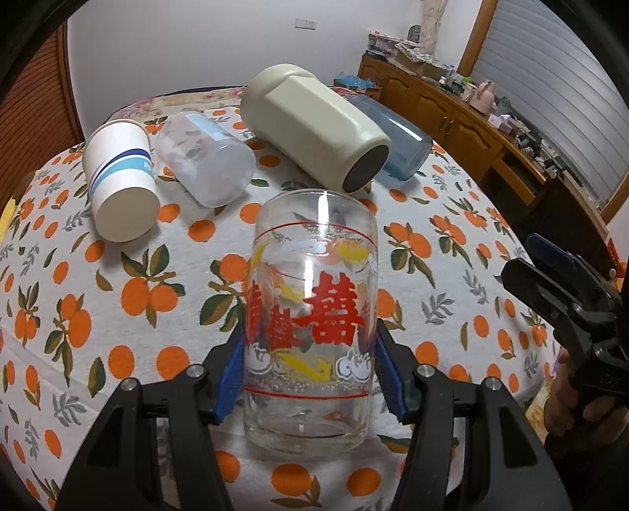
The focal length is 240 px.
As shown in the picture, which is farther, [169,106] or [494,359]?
[169,106]

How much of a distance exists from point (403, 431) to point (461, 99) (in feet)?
6.28

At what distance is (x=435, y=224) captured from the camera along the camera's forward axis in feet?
0.73

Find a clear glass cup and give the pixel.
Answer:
[311,311]

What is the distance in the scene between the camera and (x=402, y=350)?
87 millimetres

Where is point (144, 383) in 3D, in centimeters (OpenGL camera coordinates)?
(-9.5, -6.9, -9.8)

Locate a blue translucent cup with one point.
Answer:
(397, 138)

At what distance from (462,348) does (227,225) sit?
203mm

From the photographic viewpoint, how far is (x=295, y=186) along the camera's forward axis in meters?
0.21

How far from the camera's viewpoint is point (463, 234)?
22.7 cm

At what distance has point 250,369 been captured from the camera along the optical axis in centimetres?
8.4

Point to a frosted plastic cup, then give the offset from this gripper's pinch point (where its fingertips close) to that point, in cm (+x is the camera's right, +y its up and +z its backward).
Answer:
(205,169), offset (-7.2, 9.6, -1.1)

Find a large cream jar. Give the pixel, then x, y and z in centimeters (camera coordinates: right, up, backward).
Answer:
[315, 138], at (0.2, 9.3, -16.7)

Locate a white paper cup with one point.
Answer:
(120,185)

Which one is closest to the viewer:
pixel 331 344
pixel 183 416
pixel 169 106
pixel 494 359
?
pixel 183 416

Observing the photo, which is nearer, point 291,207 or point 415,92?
point 291,207

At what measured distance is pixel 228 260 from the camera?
155 millimetres

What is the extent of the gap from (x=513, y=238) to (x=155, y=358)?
418 mm

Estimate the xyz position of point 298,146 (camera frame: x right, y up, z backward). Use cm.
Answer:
(-1.1, 9.3, -18.1)

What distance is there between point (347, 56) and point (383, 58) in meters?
0.37

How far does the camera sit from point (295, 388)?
0.07 metres

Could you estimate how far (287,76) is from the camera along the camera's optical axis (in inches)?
6.83
